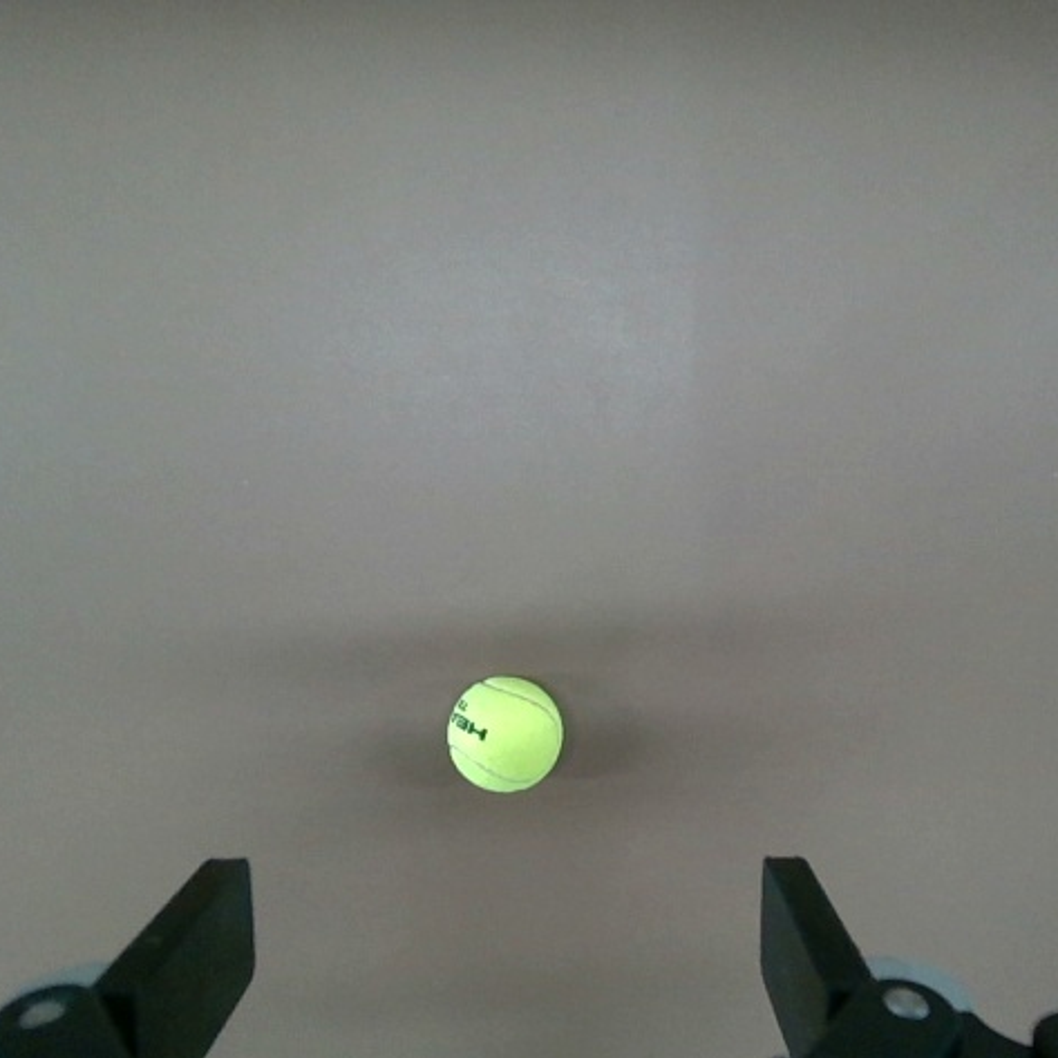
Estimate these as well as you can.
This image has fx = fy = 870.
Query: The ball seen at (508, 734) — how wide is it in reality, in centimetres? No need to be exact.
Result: 6 centimetres
